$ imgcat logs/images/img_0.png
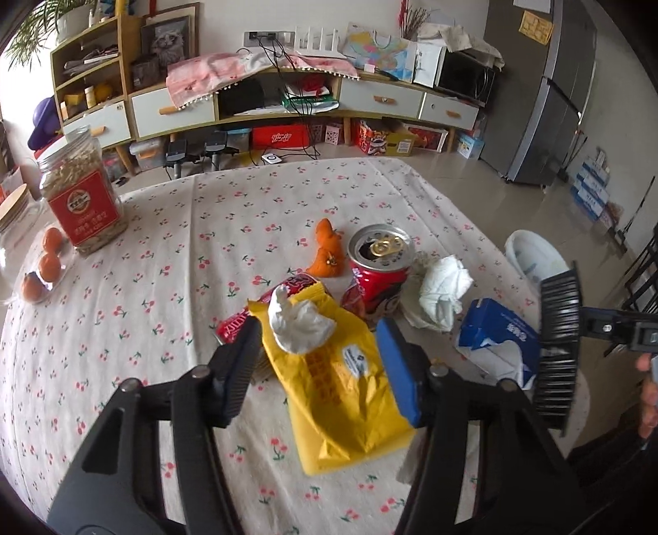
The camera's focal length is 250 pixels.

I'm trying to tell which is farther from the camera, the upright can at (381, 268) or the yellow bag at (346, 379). upright can
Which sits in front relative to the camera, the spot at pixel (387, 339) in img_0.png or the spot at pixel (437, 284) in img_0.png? spot at pixel (387, 339) in img_0.png
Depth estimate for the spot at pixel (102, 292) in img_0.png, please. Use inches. 7.8
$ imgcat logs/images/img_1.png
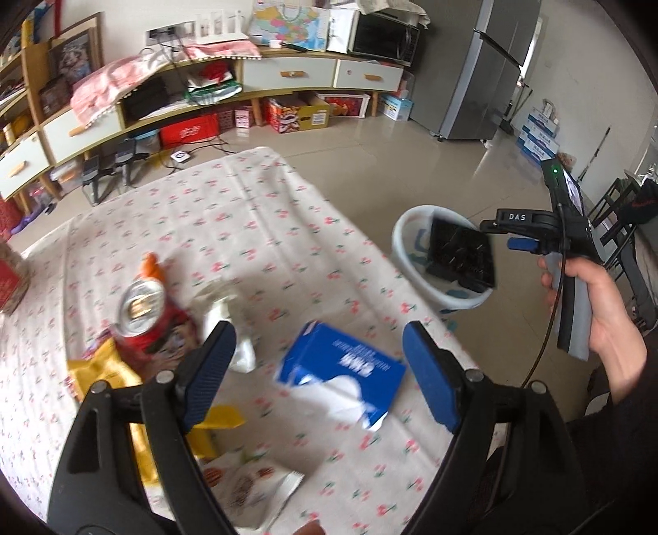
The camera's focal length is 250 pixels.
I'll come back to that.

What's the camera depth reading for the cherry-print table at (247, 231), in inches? 11.7
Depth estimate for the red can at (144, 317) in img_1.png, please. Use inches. 5.6
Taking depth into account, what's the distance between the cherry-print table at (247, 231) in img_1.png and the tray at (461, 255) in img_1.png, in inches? 11.2
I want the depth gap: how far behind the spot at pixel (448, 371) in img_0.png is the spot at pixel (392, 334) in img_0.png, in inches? 1.0
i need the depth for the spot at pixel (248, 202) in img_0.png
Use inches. 12.5
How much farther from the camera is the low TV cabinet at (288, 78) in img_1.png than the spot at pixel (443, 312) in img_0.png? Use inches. 29.3
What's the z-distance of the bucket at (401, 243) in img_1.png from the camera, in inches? 13.3
